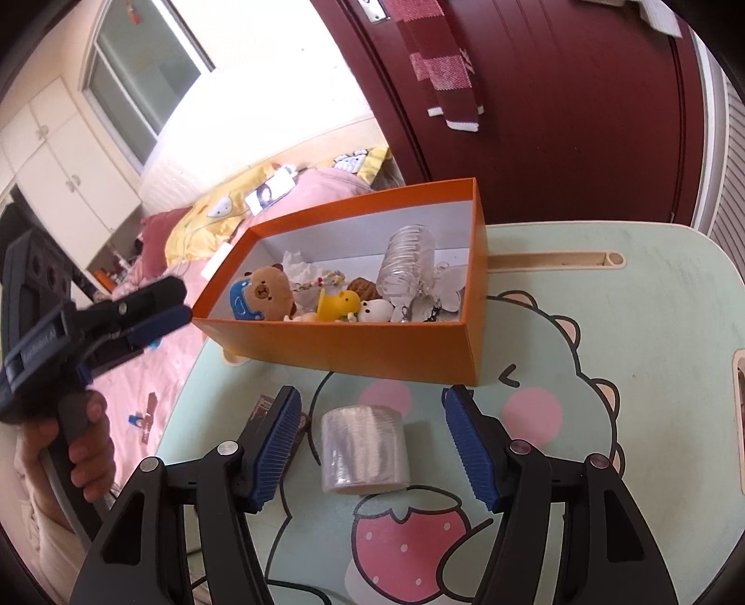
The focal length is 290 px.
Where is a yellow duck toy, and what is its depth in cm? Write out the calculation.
Location: (338, 305)
Endpoints: (318, 305), (360, 306)
Size in the image = sqrt((360 - 318)**2 + (306 - 305)**2) = 42 px
Real size ~ 2.9 cm
Depth = focal length * real size / size in the image = 290 * 2.9 / 42 = 20.0 cm
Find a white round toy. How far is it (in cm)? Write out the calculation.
Location: (377, 311)
Endpoints: (360, 310), (393, 310)
Size in the image = 393 - 360 = 33 px
Real size ~ 2.2 cm
Depth = focal length * real size / size in the image = 290 * 2.2 / 33 = 19.3 cm
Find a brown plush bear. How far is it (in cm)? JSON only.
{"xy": [268, 293], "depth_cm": 20.2}
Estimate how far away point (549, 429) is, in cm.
12.6
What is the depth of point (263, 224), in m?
0.279
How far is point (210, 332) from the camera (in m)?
0.225
